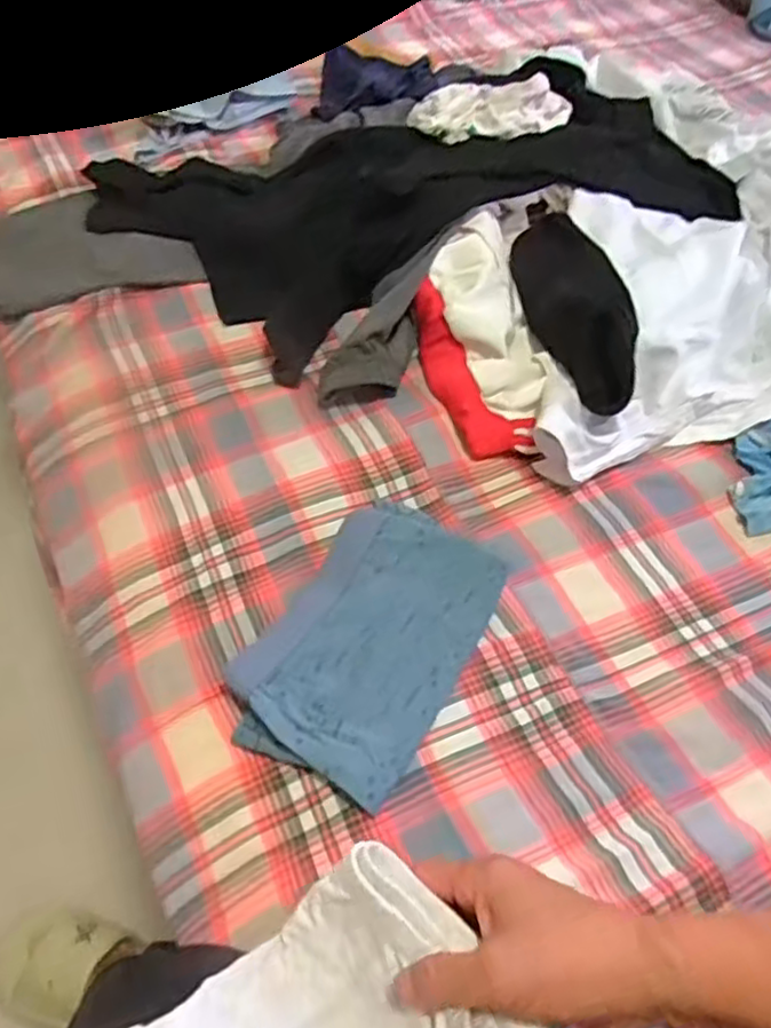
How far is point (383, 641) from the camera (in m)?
0.54
